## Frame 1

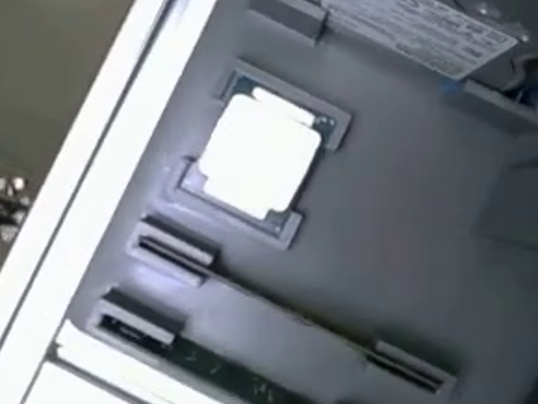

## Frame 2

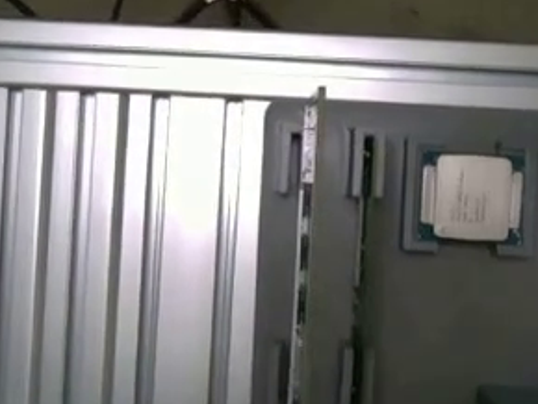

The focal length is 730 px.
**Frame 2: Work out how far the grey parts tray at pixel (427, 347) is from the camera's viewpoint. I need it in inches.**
15.1

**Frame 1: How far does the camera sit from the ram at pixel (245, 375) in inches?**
12.4

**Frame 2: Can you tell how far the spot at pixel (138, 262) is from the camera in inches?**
15.5

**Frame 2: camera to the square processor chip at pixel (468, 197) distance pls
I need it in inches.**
14.5

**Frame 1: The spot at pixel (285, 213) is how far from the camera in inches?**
12.2

